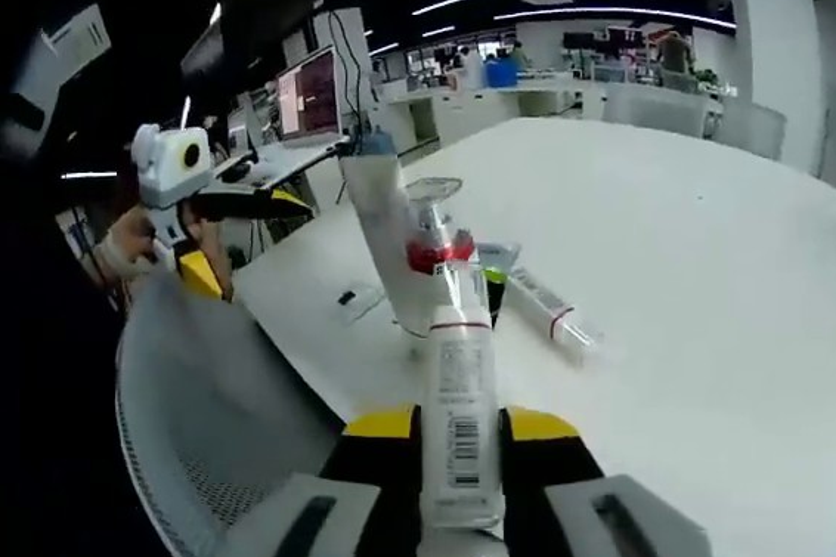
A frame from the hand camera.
Operator: What would you say the width of the small white bottle located at (554, 318) is?
Robot: 3.6cm
